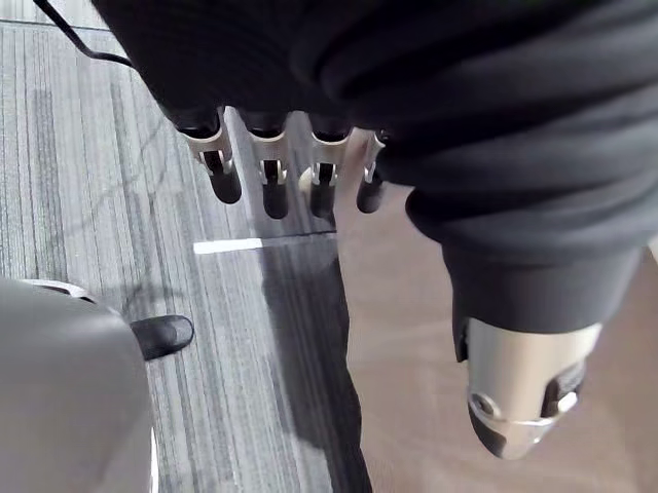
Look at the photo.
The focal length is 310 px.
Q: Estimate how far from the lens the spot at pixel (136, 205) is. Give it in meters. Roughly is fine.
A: approx. 0.58 m
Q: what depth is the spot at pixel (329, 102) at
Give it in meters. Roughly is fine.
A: approx. 0.08 m
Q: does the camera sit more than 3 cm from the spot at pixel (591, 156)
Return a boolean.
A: true
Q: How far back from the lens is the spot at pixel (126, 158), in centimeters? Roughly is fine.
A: approx. 59 cm
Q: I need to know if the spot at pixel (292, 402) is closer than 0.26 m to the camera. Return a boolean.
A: false
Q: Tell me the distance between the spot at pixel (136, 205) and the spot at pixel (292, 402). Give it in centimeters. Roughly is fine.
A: approx. 48 cm
